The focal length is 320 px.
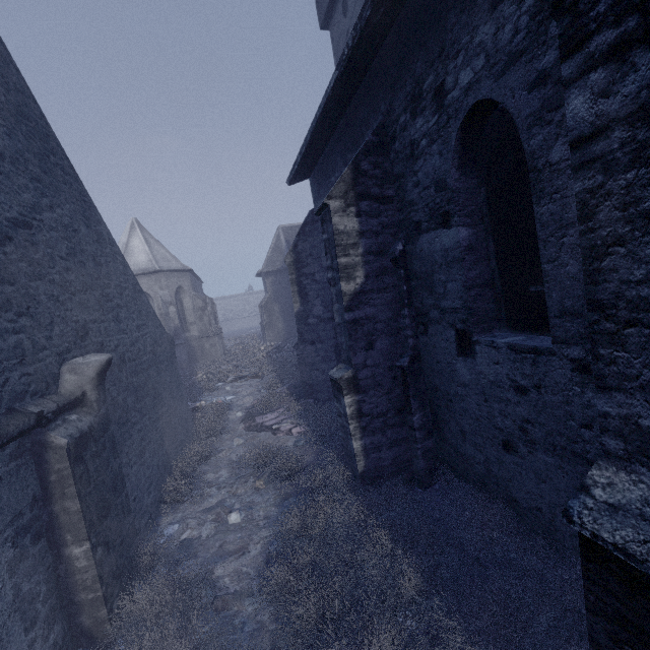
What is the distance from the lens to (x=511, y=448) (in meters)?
4.00

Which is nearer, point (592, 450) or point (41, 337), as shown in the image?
point (592, 450)

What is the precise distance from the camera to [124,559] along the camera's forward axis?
4203mm

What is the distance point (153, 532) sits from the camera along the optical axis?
5684mm

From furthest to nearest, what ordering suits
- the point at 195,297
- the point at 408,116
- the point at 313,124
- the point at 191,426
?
the point at 195,297 > the point at 191,426 > the point at 313,124 > the point at 408,116

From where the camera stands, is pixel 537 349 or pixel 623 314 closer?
pixel 623 314

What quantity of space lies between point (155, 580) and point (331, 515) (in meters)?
2.45

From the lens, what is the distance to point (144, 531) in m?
5.57

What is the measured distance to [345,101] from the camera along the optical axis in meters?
6.21

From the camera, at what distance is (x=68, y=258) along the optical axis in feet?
16.0

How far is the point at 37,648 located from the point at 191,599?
1.48m

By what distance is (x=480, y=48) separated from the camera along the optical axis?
3.36m

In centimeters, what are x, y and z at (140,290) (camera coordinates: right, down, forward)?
(-442, -82, 780)

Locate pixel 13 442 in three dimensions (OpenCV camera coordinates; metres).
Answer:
(-3.08, 1.16, 3.21)

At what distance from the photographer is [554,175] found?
289 cm

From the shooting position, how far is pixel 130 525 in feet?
15.3

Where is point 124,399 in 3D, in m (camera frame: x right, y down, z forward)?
(-3.60, 1.34, 5.83)

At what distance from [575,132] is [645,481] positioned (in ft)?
5.84

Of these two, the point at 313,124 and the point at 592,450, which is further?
the point at 313,124

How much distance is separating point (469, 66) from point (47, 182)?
579 cm

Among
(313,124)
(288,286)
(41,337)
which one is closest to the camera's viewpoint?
(41,337)

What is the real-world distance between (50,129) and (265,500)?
7181mm

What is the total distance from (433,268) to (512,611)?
3.97 m
